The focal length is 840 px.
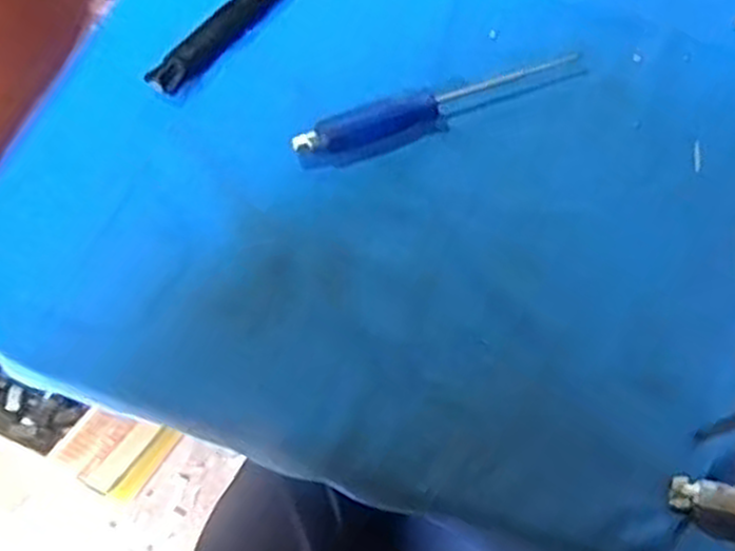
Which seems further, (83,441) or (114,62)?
(83,441)

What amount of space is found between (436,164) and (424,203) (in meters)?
0.03

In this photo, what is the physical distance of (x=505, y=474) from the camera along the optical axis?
0.43 meters

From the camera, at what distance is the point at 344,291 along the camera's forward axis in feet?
1.59

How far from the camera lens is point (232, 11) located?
58.9cm

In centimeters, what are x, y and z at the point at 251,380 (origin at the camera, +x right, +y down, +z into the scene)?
(-5.7, 5.7, 46.3)

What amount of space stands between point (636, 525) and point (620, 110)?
0.27 metres

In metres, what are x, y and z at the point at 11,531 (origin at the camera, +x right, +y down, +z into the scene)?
(-0.422, 0.318, 1.118)

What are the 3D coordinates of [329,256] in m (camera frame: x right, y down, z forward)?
(-0.018, -0.010, 0.499)

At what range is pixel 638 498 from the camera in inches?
15.73

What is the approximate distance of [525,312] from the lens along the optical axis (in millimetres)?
463

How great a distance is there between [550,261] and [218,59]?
0.843 ft

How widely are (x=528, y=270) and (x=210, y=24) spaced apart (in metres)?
0.27

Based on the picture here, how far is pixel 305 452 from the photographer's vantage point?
443mm

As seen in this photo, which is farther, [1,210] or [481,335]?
[1,210]

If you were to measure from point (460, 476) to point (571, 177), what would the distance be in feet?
0.64

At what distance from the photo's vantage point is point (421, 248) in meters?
0.49

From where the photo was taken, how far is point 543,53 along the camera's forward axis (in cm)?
55.3

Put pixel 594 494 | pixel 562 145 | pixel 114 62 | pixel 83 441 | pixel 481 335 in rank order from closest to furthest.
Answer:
pixel 594 494, pixel 481 335, pixel 562 145, pixel 114 62, pixel 83 441

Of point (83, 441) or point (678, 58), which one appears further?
point (83, 441)

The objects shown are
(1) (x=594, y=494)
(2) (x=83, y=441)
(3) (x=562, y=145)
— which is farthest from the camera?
(2) (x=83, y=441)

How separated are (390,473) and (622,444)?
0.12 m

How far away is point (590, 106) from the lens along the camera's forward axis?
529 millimetres
